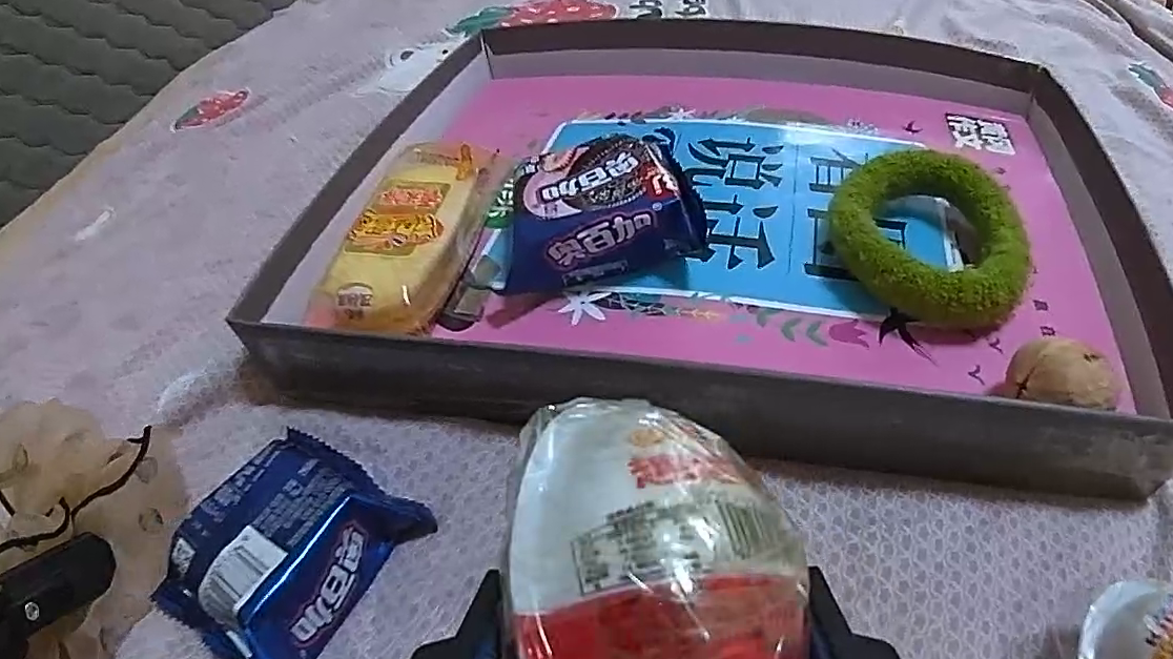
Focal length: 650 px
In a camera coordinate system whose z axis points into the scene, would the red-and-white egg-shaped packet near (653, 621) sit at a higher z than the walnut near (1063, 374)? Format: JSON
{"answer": "no"}
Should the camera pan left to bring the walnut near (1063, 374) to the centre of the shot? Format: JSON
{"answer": "no"}
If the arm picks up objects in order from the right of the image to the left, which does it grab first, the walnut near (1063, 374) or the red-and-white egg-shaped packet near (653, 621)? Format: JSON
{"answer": "the walnut"}
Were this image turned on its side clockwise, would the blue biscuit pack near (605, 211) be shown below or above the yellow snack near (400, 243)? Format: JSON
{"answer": "below"}
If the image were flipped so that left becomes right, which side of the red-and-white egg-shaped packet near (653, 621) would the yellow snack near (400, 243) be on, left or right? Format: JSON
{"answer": "right"}
